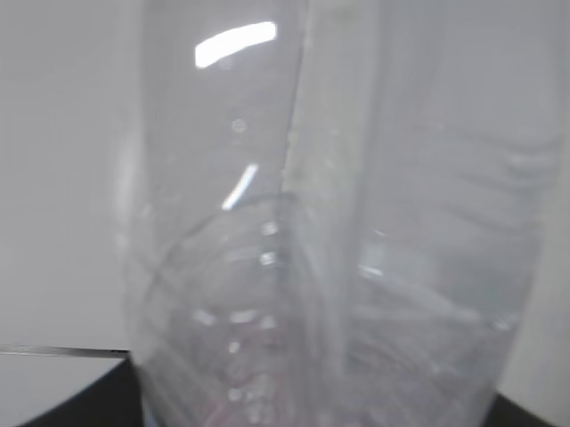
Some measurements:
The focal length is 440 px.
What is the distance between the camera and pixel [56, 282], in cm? 34.0 centimetres
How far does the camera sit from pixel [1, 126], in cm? 34.0 centimetres
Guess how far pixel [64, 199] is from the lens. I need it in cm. 34.0 centimetres
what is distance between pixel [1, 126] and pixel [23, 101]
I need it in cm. 2.6 centimetres
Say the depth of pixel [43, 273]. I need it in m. 0.340 metres
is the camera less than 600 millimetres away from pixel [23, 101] yep
